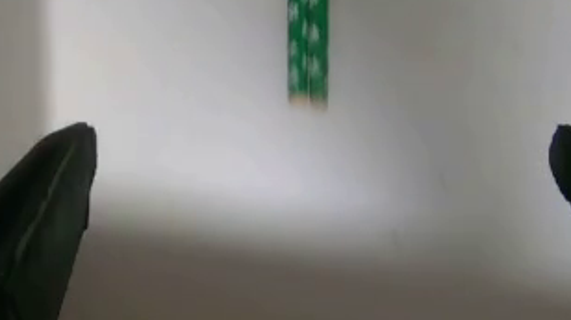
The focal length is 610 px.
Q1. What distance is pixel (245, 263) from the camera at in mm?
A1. 260 mm

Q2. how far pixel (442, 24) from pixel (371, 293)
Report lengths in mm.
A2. 117 mm

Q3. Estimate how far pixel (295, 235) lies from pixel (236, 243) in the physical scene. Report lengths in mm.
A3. 25 mm

